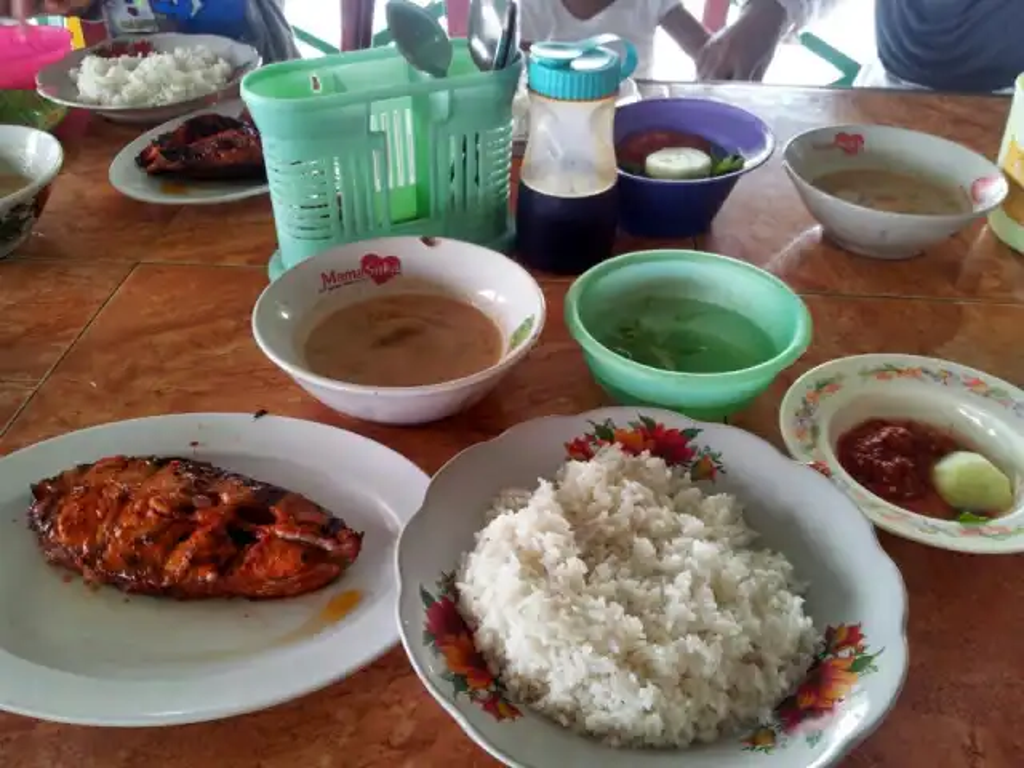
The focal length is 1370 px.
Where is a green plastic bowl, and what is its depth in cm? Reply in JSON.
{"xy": [687, 285], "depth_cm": 91.8}
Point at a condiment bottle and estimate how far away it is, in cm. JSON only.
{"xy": [570, 154], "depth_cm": 94.8}
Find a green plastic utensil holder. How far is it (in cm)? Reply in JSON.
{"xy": [383, 149], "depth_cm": 94.5}
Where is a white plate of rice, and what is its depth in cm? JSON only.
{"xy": [149, 77], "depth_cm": 121.1}
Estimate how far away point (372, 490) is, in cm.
80.8
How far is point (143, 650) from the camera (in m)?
0.733
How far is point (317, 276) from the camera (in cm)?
90.3
